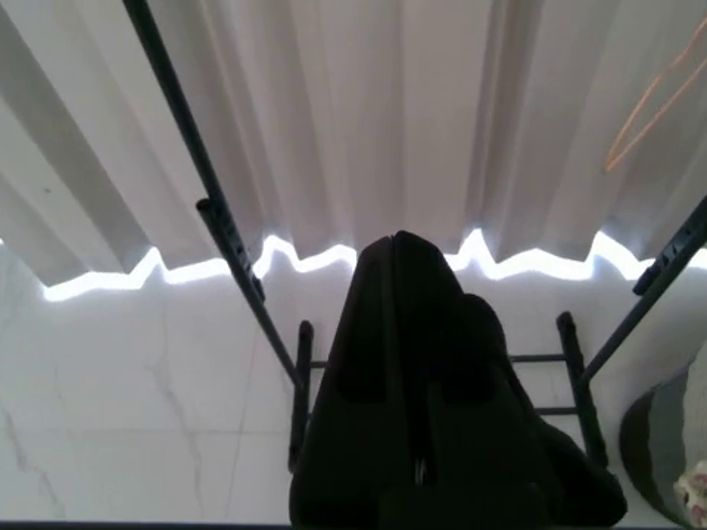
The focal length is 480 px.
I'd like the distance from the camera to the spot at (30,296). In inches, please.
approx. 58 inches
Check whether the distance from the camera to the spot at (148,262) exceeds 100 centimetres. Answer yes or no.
yes
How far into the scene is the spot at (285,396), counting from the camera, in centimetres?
approx. 126 centimetres
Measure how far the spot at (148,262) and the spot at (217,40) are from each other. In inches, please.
approx. 31 inches
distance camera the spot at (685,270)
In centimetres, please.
approx. 137 centimetres
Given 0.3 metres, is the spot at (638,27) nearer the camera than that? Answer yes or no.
no
